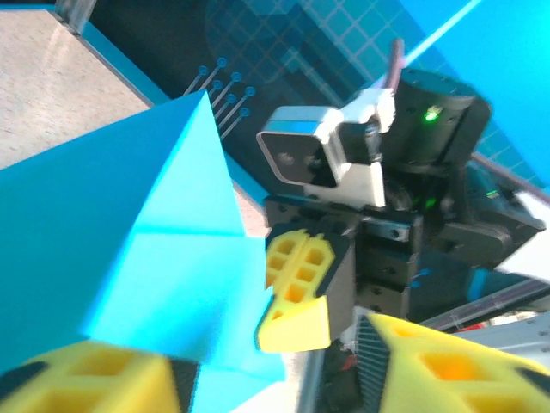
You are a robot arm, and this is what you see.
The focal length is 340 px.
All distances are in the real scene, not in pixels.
distance between the spot at (247, 353) and the spot at (110, 36): 0.730 m.
depth reading for the spot at (368, 279): 0.213 m.
the spot at (540, 109) distance from the spot at (332, 89): 0.311 m.
farther of the spot at (247, 353) and the spot at (89, 46): The spot at (89, 46).
nearest pick (the spot at (229, 101), the spot at (540, 109)): The spot at (540, 109).
the spot at (332, 89) depth: 0.601 m.
the spot at (110, 36) depth from viewpoint: 0.667 m.
